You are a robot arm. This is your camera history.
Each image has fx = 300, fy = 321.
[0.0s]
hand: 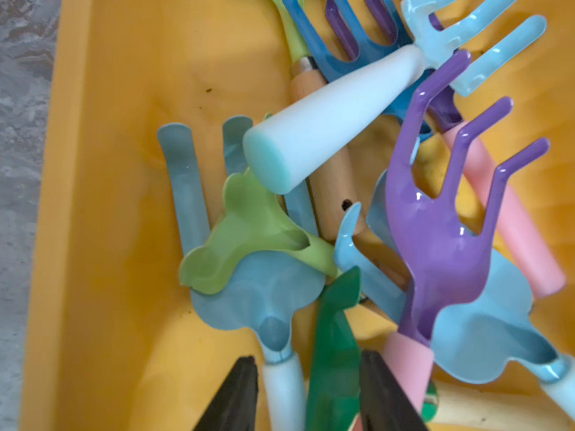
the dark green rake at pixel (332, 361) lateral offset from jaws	right: 1.0 centimetres
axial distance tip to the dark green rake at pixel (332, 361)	2.0 centimetres
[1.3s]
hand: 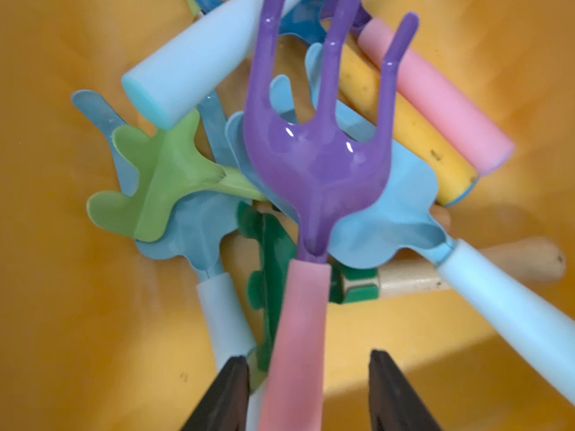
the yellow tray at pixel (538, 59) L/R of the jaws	right
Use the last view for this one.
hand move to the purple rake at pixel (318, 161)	right: 0.4 centimetres, up: 4.8 centimetres, forward: 4.3 centimetres
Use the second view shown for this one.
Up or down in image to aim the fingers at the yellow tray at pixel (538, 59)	up
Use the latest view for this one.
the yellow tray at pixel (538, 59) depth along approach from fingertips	8.0 centimetres
